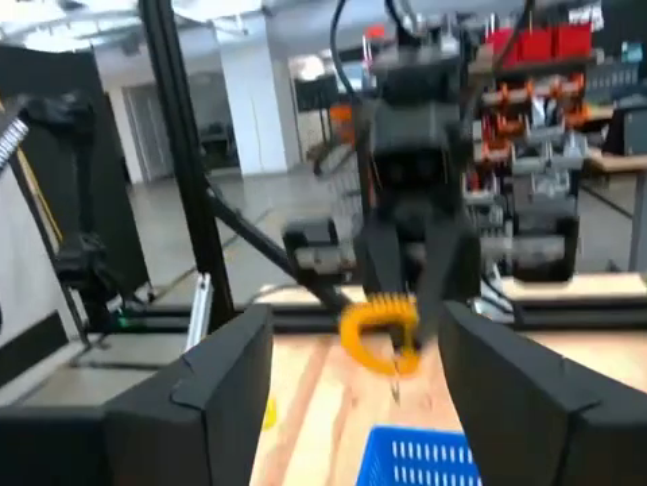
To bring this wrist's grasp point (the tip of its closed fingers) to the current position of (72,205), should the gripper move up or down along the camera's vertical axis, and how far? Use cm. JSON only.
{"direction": "up", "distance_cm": 8.0}

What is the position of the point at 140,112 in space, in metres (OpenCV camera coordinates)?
(-1.814, -1.289, 4.220)

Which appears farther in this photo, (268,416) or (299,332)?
(299,332)

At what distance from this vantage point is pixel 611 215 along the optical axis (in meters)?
3.143

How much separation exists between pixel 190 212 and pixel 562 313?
54.6cm

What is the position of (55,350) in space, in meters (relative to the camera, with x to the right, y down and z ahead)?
(-1.446, 0.579, 2.276)

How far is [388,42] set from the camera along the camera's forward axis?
29.2 centimetres

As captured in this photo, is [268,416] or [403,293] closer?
[403,293]

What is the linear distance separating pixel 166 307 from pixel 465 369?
76.7 centimetres

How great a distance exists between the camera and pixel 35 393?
205.8 cm

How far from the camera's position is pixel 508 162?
2062mm

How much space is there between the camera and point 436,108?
0.867ft

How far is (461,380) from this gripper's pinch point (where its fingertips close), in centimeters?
3.0

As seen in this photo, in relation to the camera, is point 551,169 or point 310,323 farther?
point 551,169

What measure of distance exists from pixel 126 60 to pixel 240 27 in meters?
1.350

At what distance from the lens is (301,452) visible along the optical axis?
442mm

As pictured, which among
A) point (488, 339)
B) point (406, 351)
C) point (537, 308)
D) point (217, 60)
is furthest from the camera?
point (217, 60)

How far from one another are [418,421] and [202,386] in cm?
45.2

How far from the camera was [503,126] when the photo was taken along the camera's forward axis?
203.9 cm

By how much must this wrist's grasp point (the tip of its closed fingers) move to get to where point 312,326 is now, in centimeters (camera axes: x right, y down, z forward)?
(-2.5, 10.8, 55.1)

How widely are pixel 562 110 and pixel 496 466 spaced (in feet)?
7.274

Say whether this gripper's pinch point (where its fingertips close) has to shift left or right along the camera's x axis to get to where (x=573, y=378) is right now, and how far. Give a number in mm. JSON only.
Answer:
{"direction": "right", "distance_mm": 31}

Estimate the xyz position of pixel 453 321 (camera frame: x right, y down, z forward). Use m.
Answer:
(0.028, 0.017, 0.093)

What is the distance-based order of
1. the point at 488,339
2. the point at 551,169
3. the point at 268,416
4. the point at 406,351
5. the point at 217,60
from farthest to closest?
the point at 217,60 > the point at 551,169 > the point at 268,416 > the point at 406,351 > the point at 488,339

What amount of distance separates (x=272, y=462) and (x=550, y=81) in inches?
80.27

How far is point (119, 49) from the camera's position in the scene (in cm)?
402.0

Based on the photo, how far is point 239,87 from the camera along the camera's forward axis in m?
4.916
